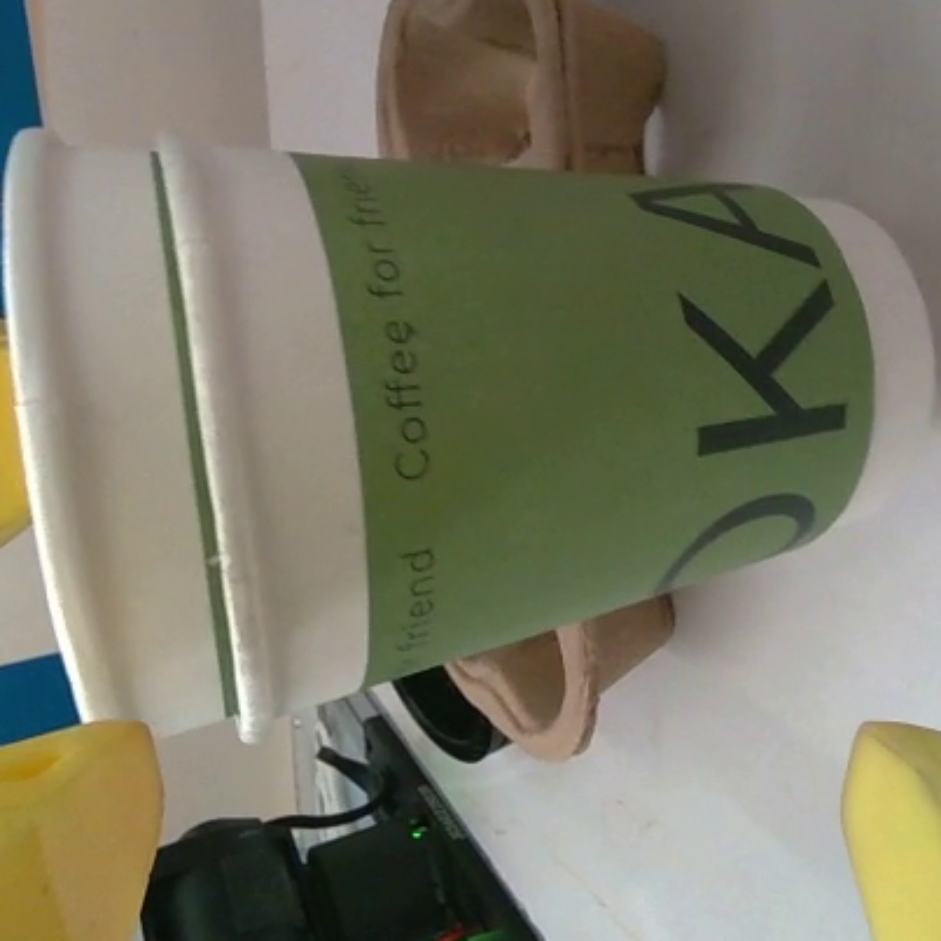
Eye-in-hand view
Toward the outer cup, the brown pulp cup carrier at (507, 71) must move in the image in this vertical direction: down.
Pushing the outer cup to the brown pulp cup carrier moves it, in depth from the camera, farther
